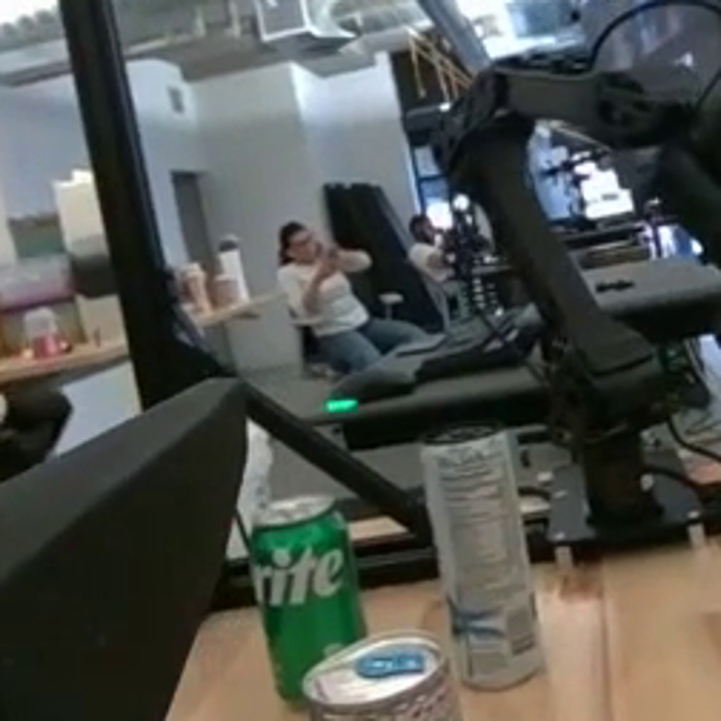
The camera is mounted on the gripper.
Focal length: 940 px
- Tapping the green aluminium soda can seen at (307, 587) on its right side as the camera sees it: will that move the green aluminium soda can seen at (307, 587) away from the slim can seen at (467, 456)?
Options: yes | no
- yes
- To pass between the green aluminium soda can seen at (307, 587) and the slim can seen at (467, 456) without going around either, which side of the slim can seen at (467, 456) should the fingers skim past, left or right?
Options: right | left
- left
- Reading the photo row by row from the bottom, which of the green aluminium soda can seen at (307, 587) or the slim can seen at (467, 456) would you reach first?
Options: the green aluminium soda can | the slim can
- the green aluminium soda can
